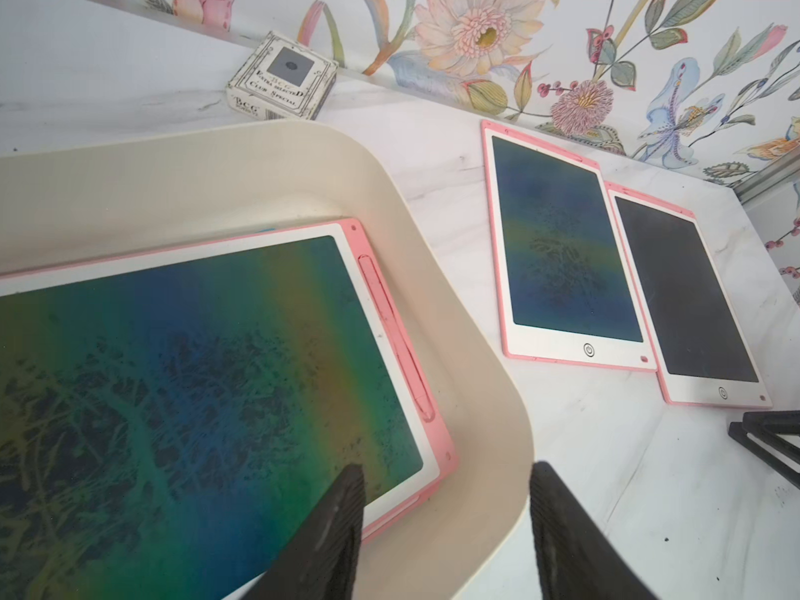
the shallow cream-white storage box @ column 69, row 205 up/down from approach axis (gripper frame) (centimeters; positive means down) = -4.8
